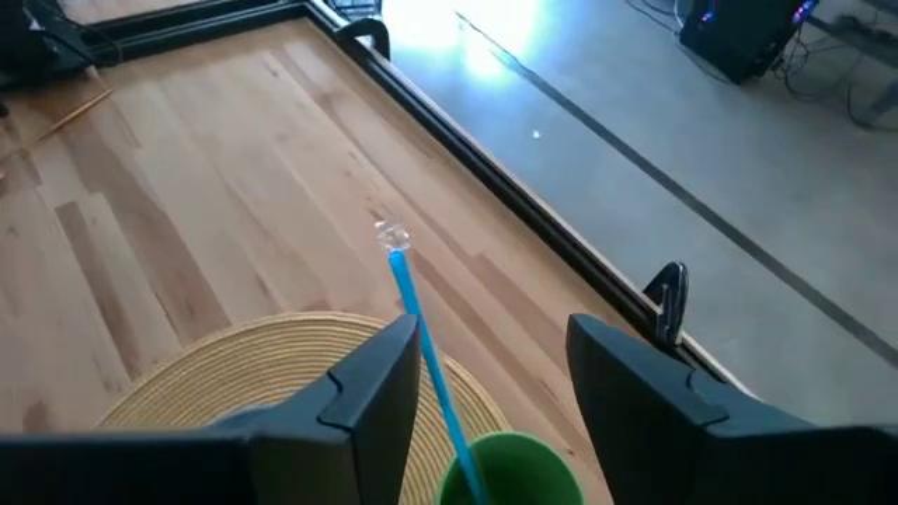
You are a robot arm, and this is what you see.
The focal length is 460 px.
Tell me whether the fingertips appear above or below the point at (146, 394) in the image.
above
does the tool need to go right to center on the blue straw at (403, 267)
no
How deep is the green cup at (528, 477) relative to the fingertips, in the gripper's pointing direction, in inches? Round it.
5
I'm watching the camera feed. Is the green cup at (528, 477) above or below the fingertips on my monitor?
below
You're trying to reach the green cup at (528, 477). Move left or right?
right
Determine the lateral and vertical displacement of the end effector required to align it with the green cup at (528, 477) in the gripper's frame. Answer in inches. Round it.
right by 1, down by 7
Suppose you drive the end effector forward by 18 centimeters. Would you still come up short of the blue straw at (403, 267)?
no
